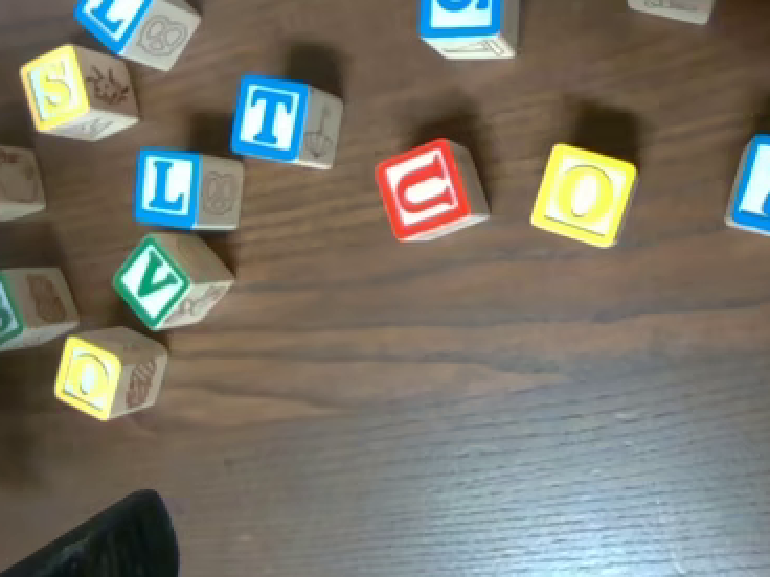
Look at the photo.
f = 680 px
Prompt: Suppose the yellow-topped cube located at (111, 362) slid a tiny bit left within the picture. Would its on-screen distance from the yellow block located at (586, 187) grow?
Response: yes

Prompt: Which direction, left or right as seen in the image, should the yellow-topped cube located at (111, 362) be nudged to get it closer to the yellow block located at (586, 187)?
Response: right

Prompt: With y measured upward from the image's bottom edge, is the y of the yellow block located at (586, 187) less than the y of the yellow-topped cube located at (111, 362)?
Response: no

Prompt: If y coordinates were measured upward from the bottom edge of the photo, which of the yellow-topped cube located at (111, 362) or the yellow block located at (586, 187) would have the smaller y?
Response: the yellow-topped cube

